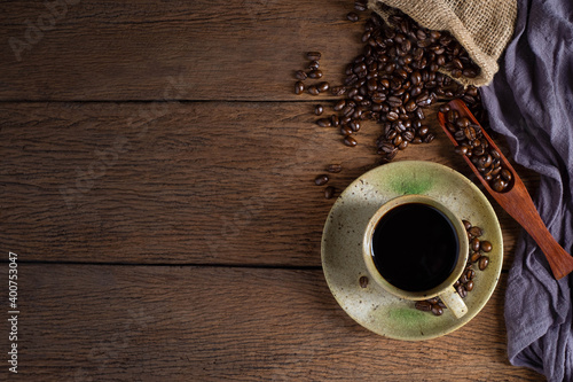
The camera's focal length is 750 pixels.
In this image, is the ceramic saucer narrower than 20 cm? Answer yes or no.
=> Yes.
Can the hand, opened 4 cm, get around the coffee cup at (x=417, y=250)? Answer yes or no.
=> No.
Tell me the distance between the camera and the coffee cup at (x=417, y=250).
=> 61.9 cm.
